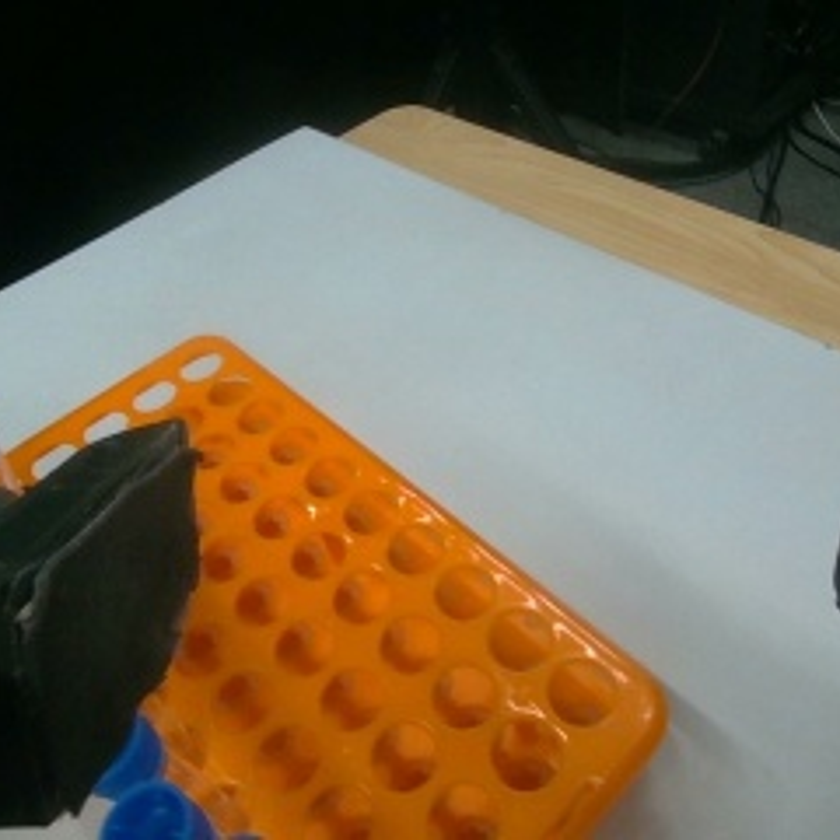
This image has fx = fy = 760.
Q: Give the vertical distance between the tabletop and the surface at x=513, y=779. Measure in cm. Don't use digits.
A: five centimetres
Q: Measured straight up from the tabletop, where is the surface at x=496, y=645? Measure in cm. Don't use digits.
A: five centimetres
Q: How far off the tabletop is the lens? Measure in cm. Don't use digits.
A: twenty-five centimetres
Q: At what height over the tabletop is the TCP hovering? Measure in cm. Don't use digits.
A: sixteen centimetres
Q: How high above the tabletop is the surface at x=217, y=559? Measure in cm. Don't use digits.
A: five centimetres
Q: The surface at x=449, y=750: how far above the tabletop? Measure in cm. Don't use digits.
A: five centimetres
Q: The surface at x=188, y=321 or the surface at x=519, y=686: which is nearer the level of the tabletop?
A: the surface at x=188, y=321
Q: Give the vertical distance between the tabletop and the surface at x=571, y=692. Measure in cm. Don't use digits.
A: five centimetres
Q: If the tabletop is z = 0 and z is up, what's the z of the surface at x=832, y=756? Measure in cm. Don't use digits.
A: zero centimetres
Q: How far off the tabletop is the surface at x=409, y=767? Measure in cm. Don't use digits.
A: five centimetres
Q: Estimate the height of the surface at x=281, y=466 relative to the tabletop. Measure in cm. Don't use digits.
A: five centimetres
